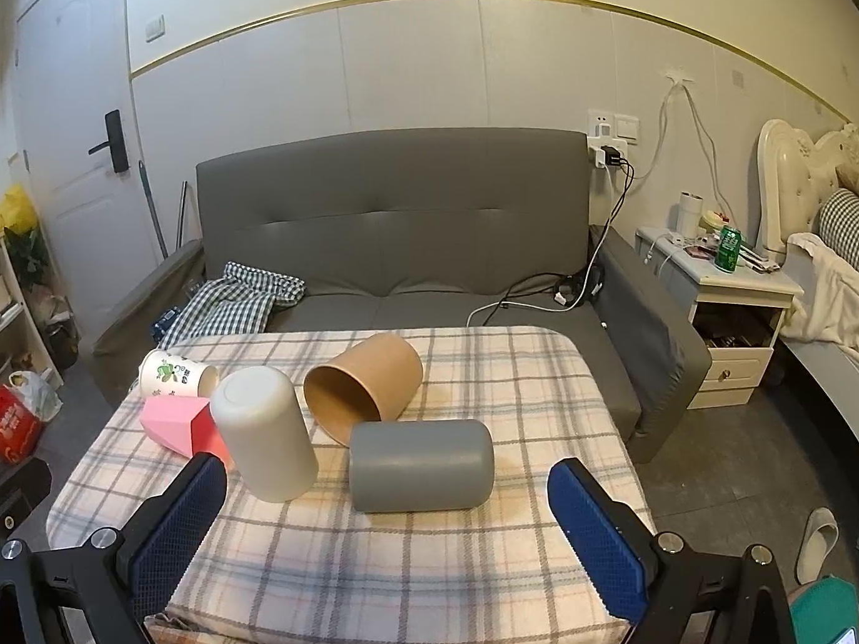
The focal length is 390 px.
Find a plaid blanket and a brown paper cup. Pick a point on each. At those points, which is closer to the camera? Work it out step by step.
Plaid blanket: pixel (484, 590), depth: about 22.2 cm
Brown paper cup: pixel (370, 381), depth: about 31.1 cm
Comparison: 22.2 < 31.1
Closer: plaid blanket
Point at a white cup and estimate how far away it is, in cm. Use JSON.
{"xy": [165, 375], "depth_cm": 37.5}
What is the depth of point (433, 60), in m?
0.84
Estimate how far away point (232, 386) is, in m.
0.28
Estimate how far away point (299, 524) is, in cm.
28.2
